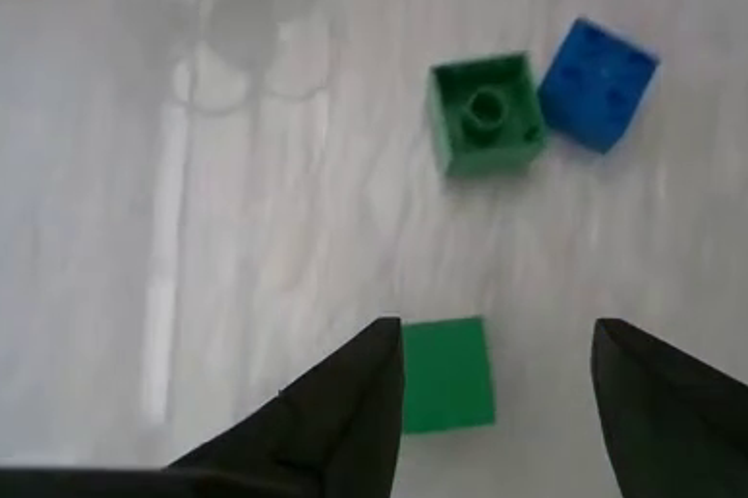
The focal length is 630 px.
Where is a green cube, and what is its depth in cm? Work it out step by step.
Location: (445, 375)
Endpoints: (440, 322), (450, 429)
Size in pixels = √((450 - 440)² + (429 - 322)²) = 107 px
Real size ≈ 3.0 cm
Distance = focal length · real size / size in pixels = 630 · 3.0 / 107 = 17.7 cm
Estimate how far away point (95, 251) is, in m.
0.205
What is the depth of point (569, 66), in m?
0.206
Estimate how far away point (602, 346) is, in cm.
9.8
